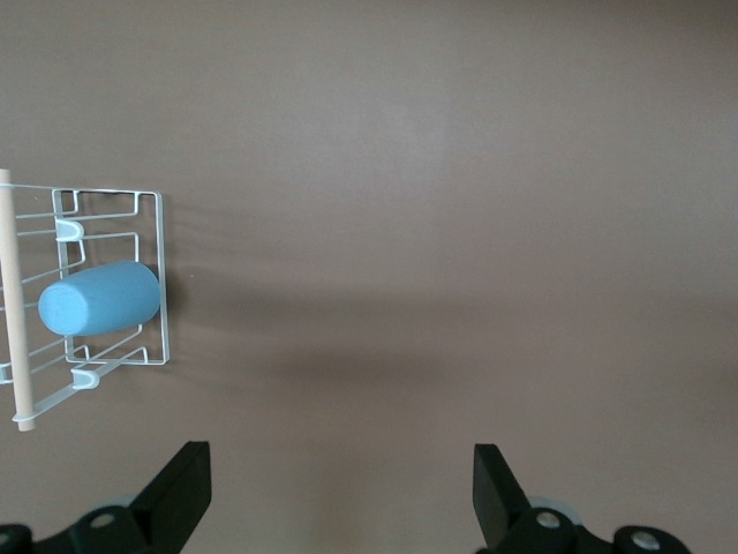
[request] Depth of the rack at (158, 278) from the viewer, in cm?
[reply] I'd say 58.7 centimeters.
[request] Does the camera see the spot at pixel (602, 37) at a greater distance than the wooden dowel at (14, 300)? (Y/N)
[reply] Y.
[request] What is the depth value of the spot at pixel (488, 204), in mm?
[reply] I'd estimate 570 millimeters.
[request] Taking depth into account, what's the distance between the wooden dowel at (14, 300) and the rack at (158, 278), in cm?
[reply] I'd say 17.9 centimeters.
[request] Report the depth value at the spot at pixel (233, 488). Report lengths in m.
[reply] Its depth is about 0.646 meters.
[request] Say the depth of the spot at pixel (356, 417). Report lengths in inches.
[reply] Close to 24.6 inches.
